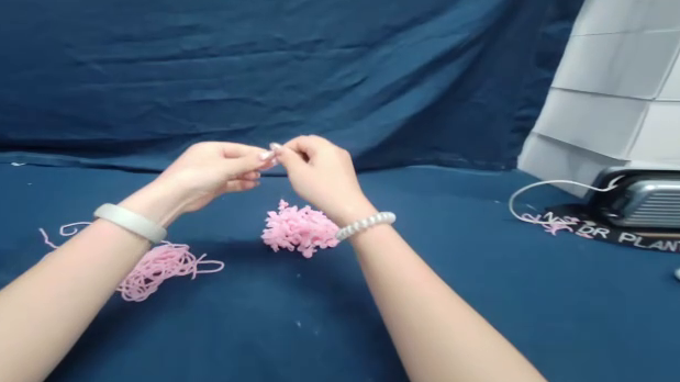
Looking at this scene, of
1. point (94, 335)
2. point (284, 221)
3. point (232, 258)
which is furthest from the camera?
point (284, 221)

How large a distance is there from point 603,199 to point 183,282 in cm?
61.3

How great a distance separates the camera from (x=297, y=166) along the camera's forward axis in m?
0.32

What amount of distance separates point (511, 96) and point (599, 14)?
0.22 meters

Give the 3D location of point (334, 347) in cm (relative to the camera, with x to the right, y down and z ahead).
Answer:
(-0.8, 17.8, 35.1)

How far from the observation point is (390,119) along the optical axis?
2.307 ft

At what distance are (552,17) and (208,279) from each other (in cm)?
80.6

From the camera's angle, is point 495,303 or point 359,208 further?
point 495,303

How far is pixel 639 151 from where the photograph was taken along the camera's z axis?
62.3 centimetres

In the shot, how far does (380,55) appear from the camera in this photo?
62.9 centimetres

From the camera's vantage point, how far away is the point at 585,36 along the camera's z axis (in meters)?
0.64

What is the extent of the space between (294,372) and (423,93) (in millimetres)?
610

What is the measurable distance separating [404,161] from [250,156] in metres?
0.54

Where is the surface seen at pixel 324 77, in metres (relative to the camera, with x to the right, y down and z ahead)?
(-0.028, -0.292, 0.637)

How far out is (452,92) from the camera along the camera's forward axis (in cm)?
70.7

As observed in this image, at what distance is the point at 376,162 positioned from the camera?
2.640ft

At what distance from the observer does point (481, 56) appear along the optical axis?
0.66m

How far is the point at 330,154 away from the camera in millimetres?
327

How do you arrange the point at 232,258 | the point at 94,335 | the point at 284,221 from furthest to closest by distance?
the point at 284,221 > the point at 232,258 > the point at 94,335

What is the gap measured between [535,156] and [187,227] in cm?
74.7

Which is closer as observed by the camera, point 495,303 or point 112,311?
point 112,311

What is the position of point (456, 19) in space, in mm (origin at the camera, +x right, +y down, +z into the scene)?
(211, -407, 595)
